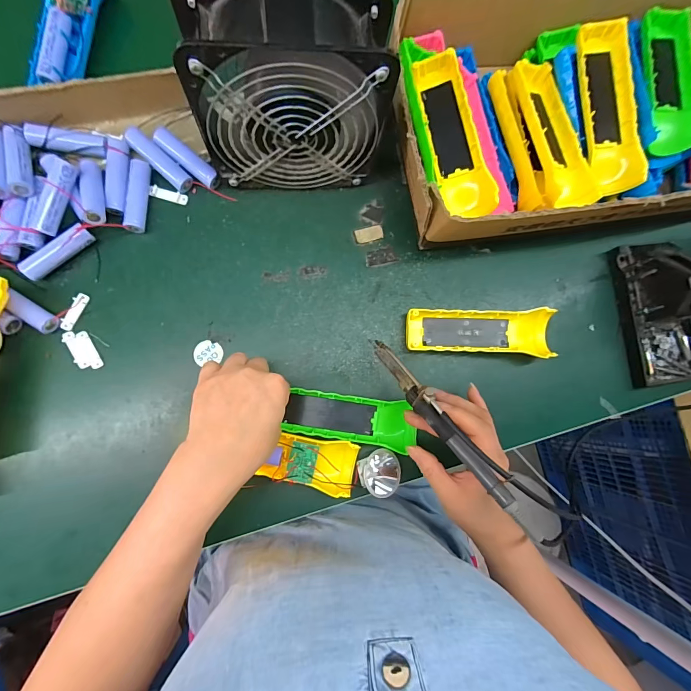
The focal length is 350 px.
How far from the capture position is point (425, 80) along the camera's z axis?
14.00 inches

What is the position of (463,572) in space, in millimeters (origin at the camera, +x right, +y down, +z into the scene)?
(78, 149, 218)

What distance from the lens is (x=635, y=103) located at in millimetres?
352

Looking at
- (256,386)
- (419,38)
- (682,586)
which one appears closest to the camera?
(256,386)

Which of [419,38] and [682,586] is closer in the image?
[419,38]

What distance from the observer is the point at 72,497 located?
32.6 centimetres

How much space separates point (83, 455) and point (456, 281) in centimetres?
41.0

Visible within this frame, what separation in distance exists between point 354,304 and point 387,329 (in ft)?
0.14

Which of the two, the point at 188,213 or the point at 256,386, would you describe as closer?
the point at 256,386

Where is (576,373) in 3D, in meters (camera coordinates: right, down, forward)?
(0.259, 0.033, 0.385)

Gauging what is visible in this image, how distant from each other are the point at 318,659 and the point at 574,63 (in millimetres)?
530

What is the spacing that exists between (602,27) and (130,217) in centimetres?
48.8

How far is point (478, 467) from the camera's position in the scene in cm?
26.4

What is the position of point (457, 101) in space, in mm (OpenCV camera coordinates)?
(106, -226, 345)

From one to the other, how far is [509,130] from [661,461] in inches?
29.68

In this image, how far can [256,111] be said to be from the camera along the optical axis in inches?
10.90

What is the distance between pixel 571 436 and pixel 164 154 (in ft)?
3.61

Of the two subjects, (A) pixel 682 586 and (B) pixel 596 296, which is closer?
(B) pixel 596 296

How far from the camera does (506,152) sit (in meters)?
0.37

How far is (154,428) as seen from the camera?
0.34m

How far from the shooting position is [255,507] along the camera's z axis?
13.59 inches

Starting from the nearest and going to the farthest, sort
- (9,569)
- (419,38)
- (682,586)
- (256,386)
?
1. (256,386)
2. (9,569)
3. (419,38)
4. (682,586)

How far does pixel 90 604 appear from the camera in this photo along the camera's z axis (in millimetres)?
223
